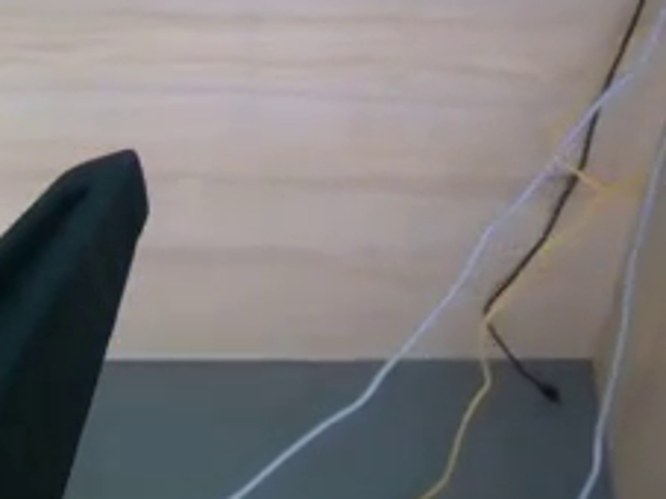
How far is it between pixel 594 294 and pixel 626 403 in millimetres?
127

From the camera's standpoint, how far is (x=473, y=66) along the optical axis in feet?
2.830

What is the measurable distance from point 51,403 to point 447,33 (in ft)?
2.534

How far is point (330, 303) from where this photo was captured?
1117 millimetres

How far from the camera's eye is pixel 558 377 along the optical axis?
114.7 centimetres

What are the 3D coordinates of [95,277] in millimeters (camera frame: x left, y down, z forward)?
(27, 3, 115)

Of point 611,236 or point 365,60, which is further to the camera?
point 611,236

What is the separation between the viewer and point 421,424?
1126 millimetres

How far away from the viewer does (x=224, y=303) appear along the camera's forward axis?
1126 mm

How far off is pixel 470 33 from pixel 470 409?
478 millimetres

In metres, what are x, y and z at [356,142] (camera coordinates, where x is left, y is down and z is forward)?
(-0.023, -0.100, 0.937)

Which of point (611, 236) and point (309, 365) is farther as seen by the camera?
point (309, 365)

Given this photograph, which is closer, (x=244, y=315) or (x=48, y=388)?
(x=48, y=388)

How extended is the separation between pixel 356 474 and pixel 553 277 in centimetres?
30.9

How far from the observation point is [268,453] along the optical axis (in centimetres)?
111.4

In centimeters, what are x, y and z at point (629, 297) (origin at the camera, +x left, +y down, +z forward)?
(-31.3, 5.4, 100.7)

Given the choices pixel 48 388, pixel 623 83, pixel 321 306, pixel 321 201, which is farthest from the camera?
pixel 321 306

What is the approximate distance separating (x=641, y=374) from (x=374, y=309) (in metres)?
0.309

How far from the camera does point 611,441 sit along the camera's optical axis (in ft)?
3.557

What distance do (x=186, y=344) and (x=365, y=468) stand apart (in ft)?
0.854

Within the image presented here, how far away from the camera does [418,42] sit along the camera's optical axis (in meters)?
0.848

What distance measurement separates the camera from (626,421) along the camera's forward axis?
103.0 cm

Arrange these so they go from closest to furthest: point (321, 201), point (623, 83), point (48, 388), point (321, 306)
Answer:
point (48, 388)
point (623, 83)
point (321, 201)
point (321, 306)
